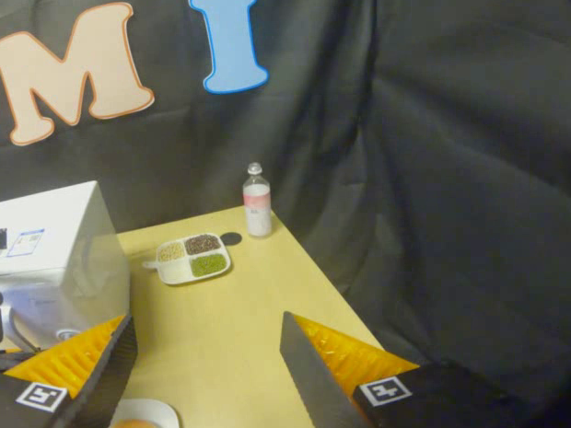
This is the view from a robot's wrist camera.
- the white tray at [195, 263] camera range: 60.2 cm
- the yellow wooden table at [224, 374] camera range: 38.8 cm
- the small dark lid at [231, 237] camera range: 69.7 cm
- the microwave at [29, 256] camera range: 25.7 cm
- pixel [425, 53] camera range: 56.9 cm
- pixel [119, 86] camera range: 50.0 cm
